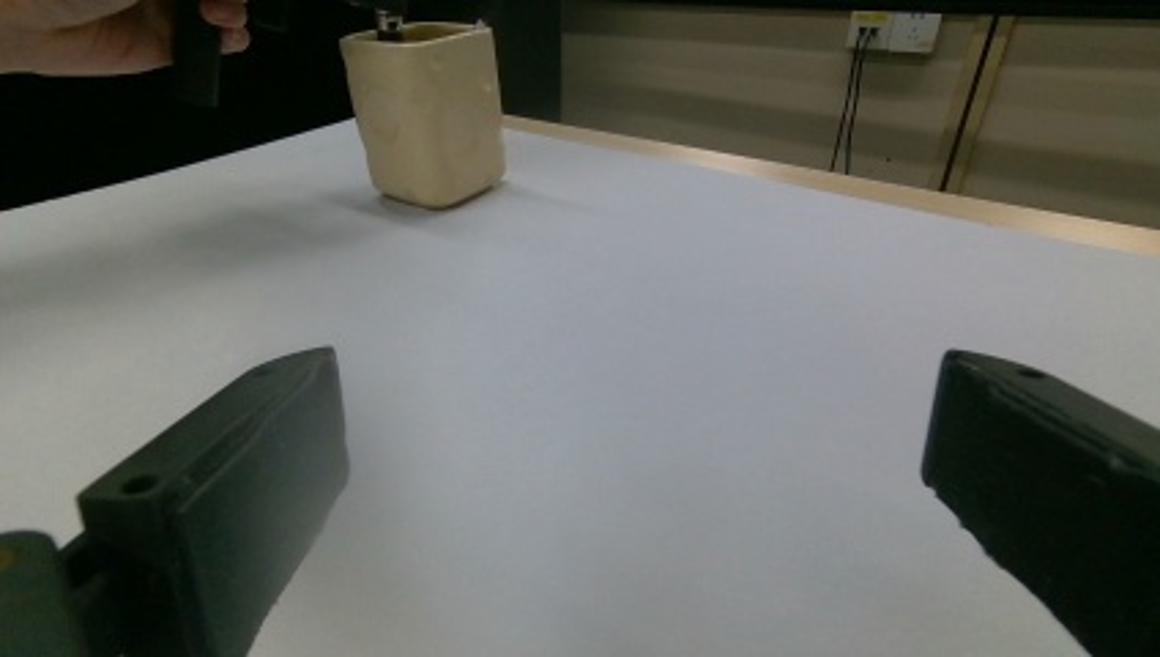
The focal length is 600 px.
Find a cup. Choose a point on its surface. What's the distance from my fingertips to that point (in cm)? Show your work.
Where the fingertips would meet: pixel (626, 362), depth: about 11.2 cm
Cup: pixel (419, 78), depth: about 36.4 cm
Ahead = object depth - fingertip depth = 36.4 - 11.2 = 25.2 cm
Right of the fingertips: about -10.6 cm
Down from the fingertips: about -16.0 cm
Straight-line distance = sqrt(ahead^2 + right^2 + down^2) = sqrt(25.2^2 + (-10.6)^2 + (-16.0)^2) = 31.7 cm
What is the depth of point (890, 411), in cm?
23.2
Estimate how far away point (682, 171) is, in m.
0.466
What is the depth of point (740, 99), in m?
1.474
